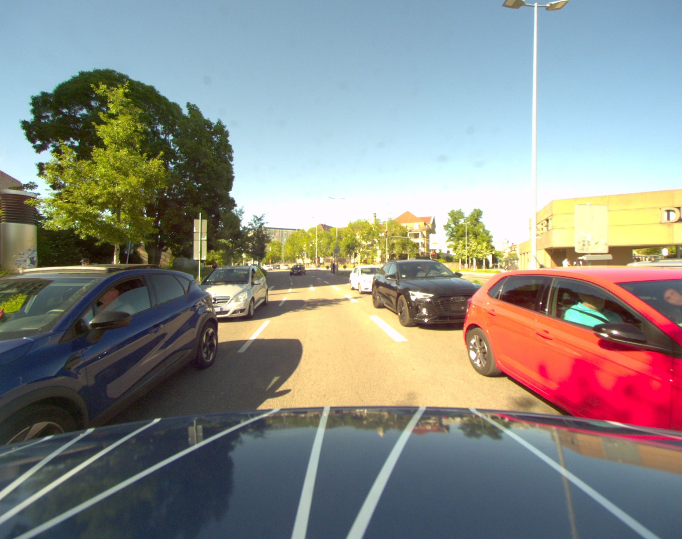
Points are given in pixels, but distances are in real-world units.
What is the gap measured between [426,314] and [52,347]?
5741 mm

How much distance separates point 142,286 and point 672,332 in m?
5.38

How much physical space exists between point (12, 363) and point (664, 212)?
39.0 m

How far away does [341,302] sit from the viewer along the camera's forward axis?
12084mm

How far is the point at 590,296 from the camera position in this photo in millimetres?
2526

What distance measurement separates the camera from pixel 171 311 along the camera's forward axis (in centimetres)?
358

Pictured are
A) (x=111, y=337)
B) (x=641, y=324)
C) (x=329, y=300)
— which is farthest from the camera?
(x=329, y=300)

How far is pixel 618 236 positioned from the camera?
2712 centimetres

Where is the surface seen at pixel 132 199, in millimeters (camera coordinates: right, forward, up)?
(-5224, 6743, 1738)

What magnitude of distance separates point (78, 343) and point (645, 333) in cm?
412

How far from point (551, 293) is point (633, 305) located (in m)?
0.68

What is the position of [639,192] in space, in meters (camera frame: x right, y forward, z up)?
(26.48, 26.53, 6.86)

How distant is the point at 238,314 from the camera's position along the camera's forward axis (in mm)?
7663

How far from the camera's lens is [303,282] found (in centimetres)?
2534

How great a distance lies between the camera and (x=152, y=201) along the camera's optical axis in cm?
792

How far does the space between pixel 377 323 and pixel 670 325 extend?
5.74 m

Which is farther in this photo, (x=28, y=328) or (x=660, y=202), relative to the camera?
(x=660, y=202)

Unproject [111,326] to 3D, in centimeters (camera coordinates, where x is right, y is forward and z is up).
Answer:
(-245, 289, -60)

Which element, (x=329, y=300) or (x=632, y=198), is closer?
(x=329, y=300)

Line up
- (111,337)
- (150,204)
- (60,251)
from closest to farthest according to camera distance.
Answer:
(111,337), (150,204), (60,251)

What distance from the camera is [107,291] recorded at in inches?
106

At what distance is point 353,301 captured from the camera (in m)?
12.6
